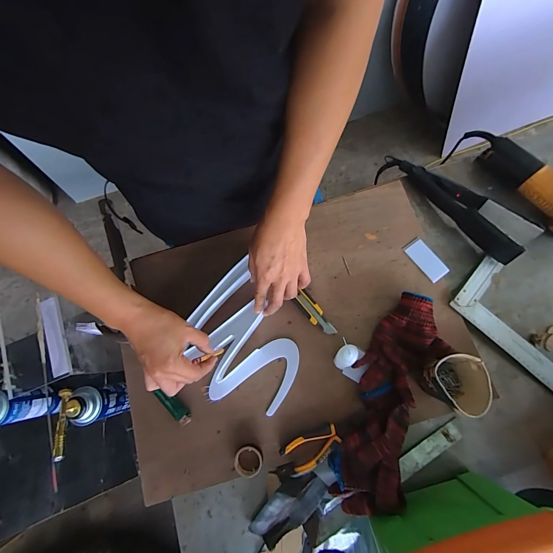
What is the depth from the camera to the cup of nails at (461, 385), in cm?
47.3
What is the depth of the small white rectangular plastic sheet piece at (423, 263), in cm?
56.0
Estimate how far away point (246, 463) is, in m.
0.476
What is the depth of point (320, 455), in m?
0.478
